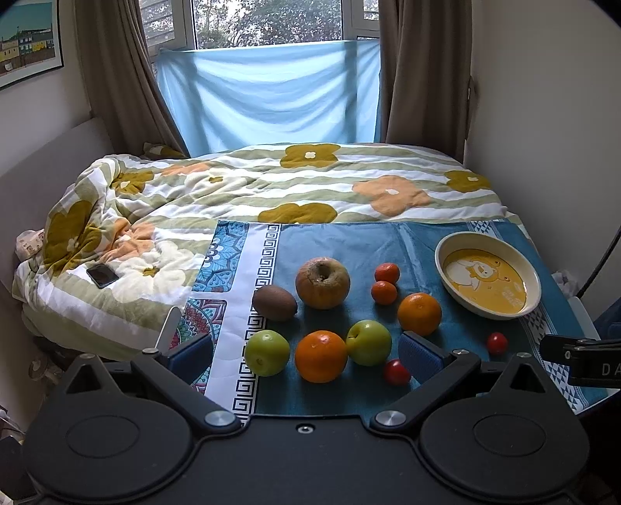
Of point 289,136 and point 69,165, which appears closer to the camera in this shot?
point 69,165

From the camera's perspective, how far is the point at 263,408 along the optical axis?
0.301 meters

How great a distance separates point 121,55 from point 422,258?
5.955 ft

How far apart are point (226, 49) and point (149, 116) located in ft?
1.993

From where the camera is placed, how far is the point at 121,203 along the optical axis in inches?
38.52

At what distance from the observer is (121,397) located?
0.062 m

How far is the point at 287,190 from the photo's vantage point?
3.524ft

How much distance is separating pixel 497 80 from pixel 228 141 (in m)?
1.572

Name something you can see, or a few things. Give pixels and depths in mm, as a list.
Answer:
- floral quilt (241, 187): 1119 mm
- dark smartphone (102, 275): 761 mm

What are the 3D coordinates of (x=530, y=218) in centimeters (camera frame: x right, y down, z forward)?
(97.0, -21.8, 96.0)

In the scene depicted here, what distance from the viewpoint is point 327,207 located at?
953mm

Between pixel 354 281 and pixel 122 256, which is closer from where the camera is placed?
pixel 354 281

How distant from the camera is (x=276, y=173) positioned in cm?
119.5

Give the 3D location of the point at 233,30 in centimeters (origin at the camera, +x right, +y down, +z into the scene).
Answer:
(-40.7, -134.6, 118.0)

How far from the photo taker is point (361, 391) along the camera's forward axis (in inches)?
12.30

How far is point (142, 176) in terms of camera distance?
1.170 meters

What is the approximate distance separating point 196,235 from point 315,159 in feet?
2.175

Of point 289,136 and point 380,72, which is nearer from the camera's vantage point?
point 380,72
